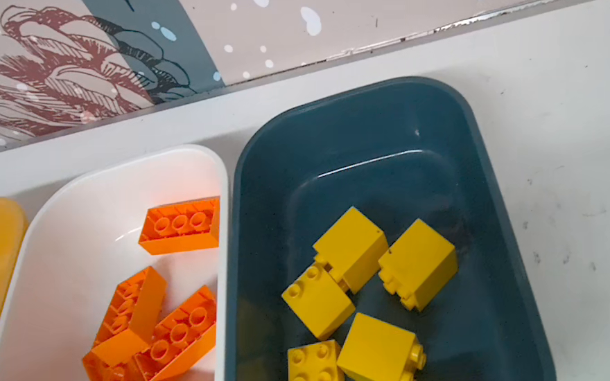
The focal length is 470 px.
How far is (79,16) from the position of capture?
0.489m

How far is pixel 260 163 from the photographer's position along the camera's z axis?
0.346 m

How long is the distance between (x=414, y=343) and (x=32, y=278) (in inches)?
10.86

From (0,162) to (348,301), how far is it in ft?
1.475

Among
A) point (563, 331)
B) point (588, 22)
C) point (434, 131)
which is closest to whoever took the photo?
point (563, 331)

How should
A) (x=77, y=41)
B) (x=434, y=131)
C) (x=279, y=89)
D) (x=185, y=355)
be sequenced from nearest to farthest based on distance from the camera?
(x=185, y=355)
(x=434, y=131)
(x=279, y=89)
(x=77, y=41)

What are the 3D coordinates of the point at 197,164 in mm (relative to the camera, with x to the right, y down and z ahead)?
(-79, -17, 367)

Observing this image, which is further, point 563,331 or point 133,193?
point 133,193

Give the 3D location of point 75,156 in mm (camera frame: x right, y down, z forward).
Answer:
(-233, -30, 519)

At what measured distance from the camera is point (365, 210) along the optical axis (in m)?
0.352

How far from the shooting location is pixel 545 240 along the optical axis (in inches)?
11.59

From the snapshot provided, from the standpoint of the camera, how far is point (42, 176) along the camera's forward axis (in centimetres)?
51.8

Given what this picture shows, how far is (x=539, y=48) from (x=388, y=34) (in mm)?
149

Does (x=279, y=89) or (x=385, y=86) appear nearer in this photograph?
(x=385, y=86)

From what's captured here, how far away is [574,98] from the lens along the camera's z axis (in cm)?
34.5

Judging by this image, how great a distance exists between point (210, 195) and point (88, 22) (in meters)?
0.229

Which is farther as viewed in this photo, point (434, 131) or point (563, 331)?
point (434, 131)

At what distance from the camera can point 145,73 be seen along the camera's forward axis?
530 millimetres

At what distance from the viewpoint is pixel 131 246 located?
1.356 feet

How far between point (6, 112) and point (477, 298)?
55.1cm

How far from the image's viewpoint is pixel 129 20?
19.22 inches

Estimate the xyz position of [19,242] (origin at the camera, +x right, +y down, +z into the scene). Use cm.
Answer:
(-20.5, 3.8, 36.7)

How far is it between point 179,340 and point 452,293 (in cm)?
18.9
